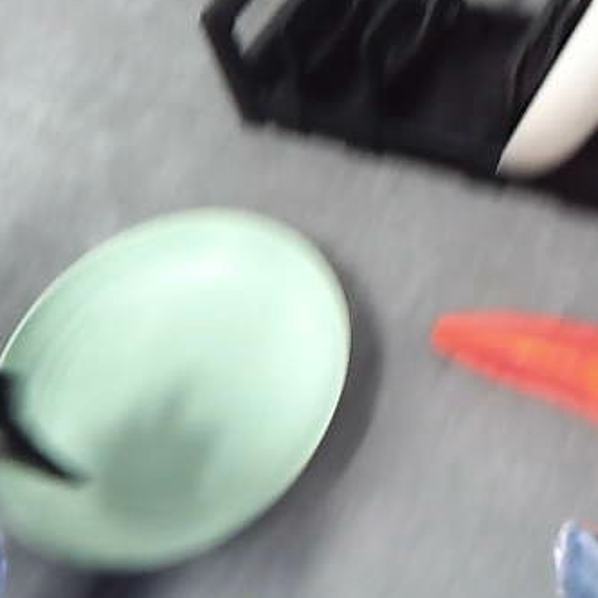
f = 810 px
Does a leftward nudge carry the green plate located at 177,364 away from the centre or toward the centre of the image? Answer: away from the centre
For a grab at the centre of this view, which way would the grab be too far relative to the green plate located at 177,364, left or right? Answer: right
